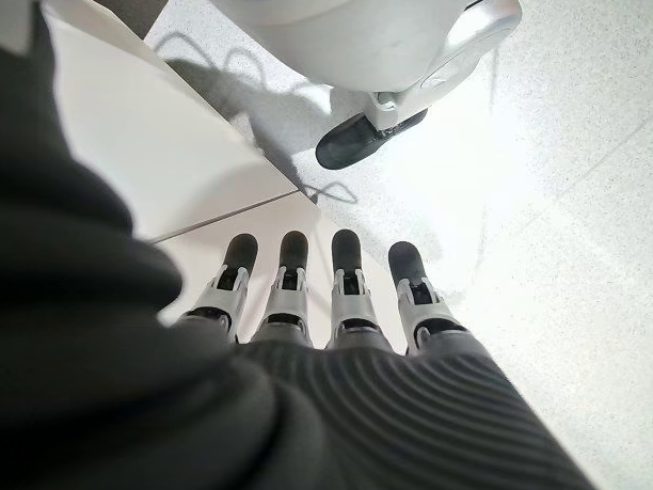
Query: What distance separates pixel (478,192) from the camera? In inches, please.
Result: 20.2 in
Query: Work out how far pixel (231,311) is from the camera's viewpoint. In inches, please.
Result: 3.7 in
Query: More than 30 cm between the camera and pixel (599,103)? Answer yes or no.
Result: Yes
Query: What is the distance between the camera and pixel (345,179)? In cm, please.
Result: 52.5 cm
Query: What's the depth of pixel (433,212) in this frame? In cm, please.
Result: 52.5 cm
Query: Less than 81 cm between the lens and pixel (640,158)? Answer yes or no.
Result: Yes
